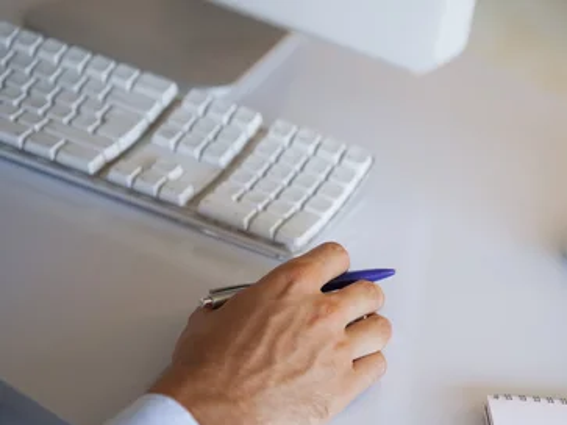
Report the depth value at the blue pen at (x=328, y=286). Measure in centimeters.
100.3 centimeters
